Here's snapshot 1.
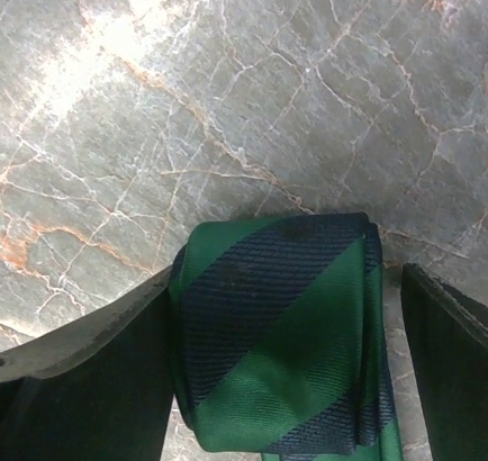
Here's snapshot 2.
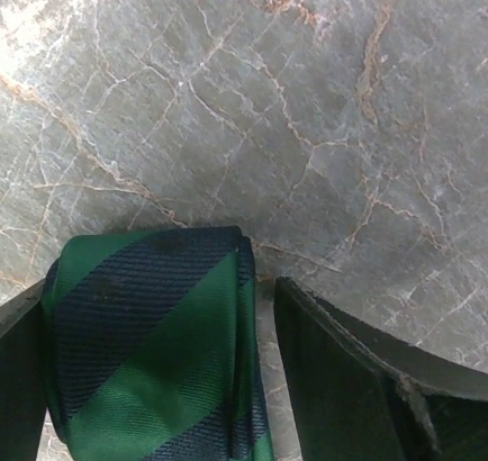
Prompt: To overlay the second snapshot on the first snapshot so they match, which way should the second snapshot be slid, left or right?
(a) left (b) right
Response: (b) right

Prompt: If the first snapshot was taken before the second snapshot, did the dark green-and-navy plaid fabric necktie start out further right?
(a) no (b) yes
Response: (b) yes

